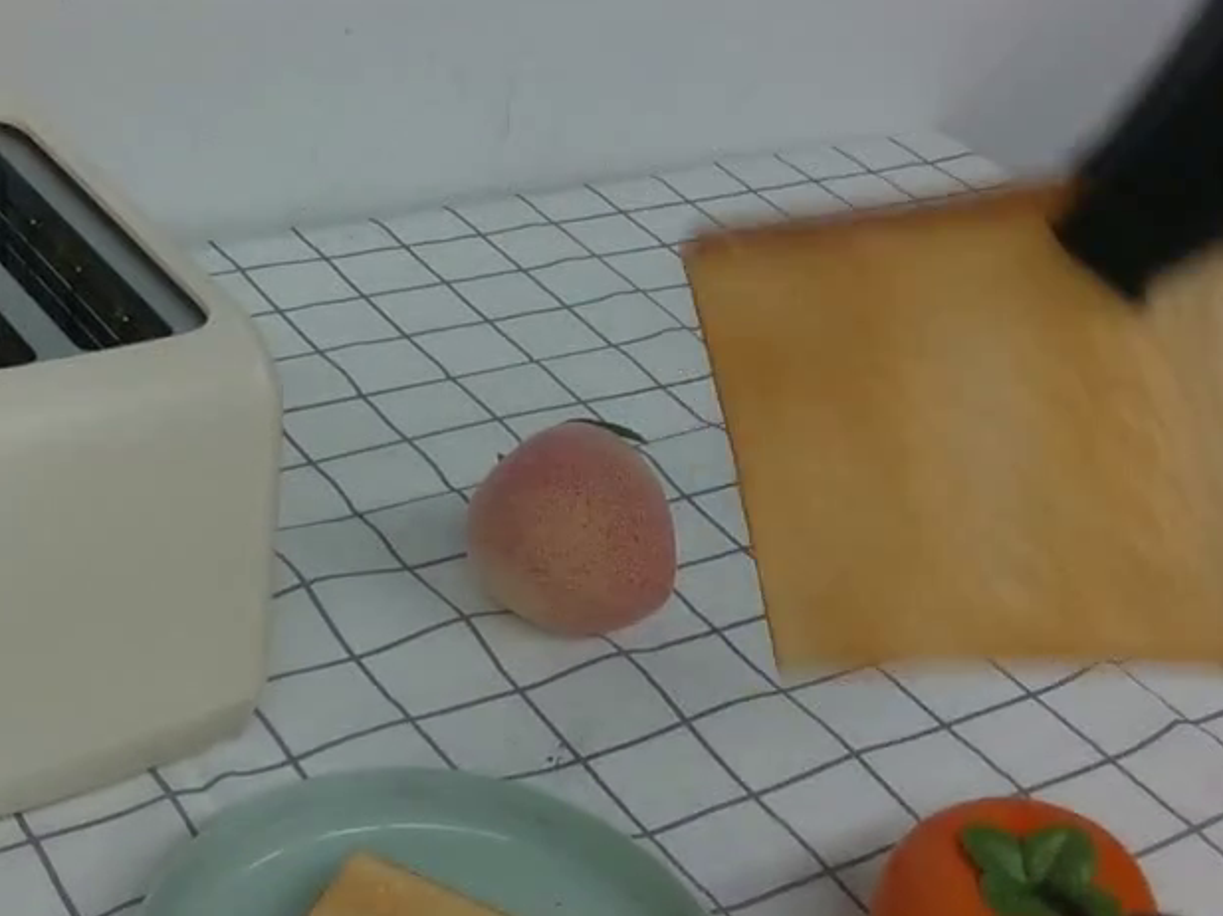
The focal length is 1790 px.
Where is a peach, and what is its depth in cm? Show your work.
Pixel: (571, 524)
Edges: (540, 431), (601, 636)
Span in pixels = √((601 - 540)² + (636 - 431)²) = 214 px
Physical span ≈ 7.9 cm
Distance = focal length × physical span / span in pixels = 1790 × 7.9 / 214 = 66.1 cm
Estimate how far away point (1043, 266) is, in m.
0.411
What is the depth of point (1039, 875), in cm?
53.8
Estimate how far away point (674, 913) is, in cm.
56.1
